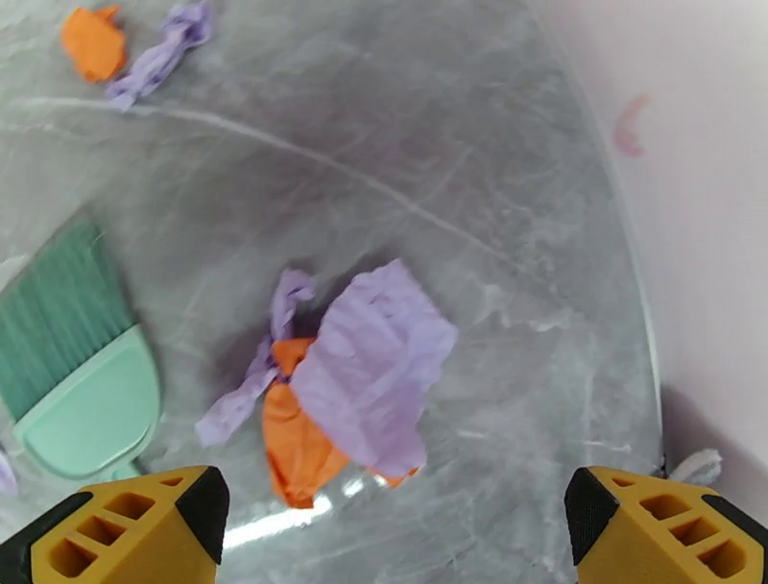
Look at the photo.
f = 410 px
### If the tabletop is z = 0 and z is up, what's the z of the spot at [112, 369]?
The spot at [112, 369] is 0.0 centimetres above the tabletop.

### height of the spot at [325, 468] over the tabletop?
Relative to the tabletop, the height of the spot at [325, 468] is 1.9 centimetres.

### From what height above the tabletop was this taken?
The camera is 19.2 centimetres above the tabletop.

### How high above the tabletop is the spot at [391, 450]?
Measured up from the tabletop, the spot at [391, 450] is at 3.3 centimetres.

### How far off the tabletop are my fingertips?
The fingertips are 10.7 centimetres off the tabletop.

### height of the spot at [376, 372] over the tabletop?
The spot at [376, 372] is 1.6 centimetres above the tabletop.

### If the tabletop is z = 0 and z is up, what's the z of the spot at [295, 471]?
Measured up from the tabletop, the spot at [295, 471] is at 1.9 centimetres.

